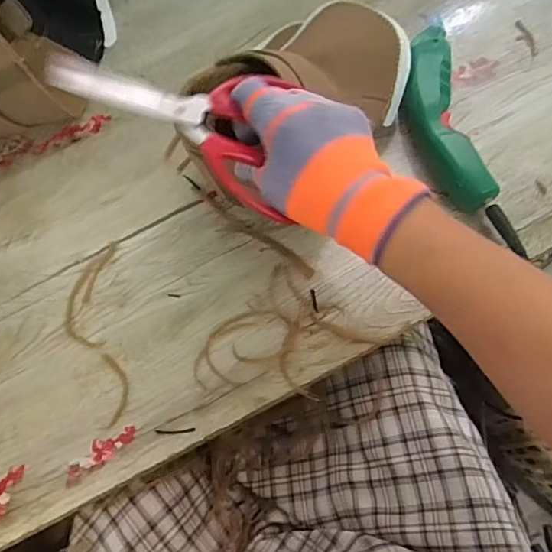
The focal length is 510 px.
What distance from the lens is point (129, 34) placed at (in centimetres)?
64.2

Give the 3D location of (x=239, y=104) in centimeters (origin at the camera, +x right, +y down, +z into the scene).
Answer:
(-2.4, -11.5, 34.8)

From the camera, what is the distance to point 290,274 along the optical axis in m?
0.486

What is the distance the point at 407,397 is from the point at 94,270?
0.321 metres

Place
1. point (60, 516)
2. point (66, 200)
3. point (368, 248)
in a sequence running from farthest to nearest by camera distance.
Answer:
point (66, 200) → point (60, 516) → point (368, 248)

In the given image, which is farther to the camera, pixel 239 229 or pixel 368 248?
pixel 239 229

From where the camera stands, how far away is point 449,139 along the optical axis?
0.502m

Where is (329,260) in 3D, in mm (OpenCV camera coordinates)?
(52, -15, 494)

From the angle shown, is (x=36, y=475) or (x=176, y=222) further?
(x=176, y=222)

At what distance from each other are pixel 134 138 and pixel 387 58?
280 mm

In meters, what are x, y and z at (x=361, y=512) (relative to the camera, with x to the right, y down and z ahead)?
(0.076, 0.211, 0.446)

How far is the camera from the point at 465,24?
61.1 cm

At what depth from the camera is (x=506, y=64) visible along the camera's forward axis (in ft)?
1.927

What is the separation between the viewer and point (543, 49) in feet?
1.941

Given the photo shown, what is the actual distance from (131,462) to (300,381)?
6.14 inches

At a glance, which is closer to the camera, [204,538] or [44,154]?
[204,538]

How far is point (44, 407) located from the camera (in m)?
0.442

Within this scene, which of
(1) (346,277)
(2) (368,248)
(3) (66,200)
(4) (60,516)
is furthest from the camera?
(3) (66,200)

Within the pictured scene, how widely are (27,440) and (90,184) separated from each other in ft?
0.859

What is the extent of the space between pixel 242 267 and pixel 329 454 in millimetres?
198

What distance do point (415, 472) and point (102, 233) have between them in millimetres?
373

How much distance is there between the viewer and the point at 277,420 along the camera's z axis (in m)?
0.527

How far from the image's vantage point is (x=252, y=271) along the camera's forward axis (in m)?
0.487
